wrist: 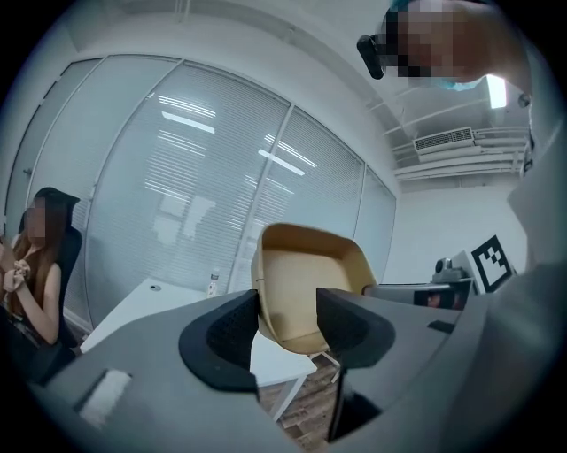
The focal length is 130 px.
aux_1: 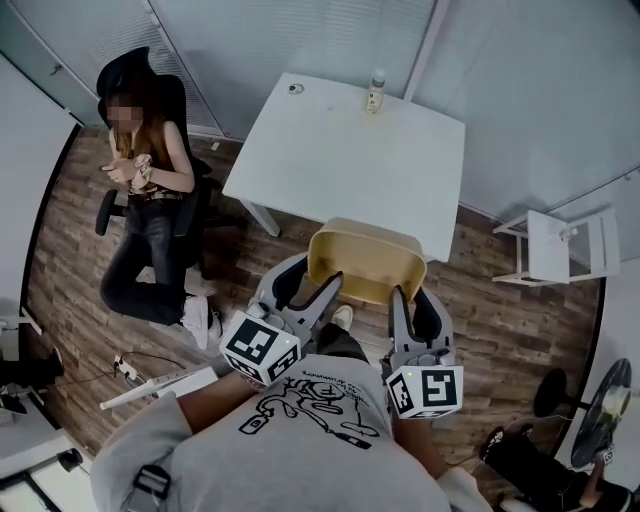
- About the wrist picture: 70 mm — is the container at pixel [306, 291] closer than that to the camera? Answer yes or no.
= no
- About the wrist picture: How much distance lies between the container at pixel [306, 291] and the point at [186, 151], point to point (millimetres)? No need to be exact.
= 960
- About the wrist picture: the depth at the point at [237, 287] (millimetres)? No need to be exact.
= 826
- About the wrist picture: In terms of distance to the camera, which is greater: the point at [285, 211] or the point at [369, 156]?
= point at [369, 156]
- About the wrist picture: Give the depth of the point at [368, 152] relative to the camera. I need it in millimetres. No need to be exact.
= 1416
